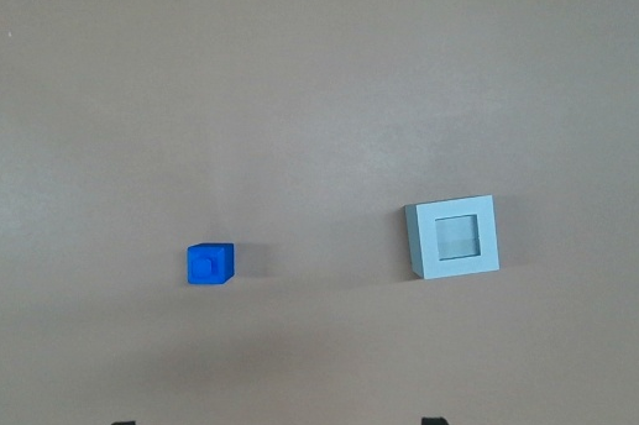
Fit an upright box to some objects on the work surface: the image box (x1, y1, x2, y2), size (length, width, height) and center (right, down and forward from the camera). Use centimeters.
1. blue cube: [187, 243, 235, 285], [4.9, 4.9, 7.6], [-13.6, 6.2, 60.8] cm

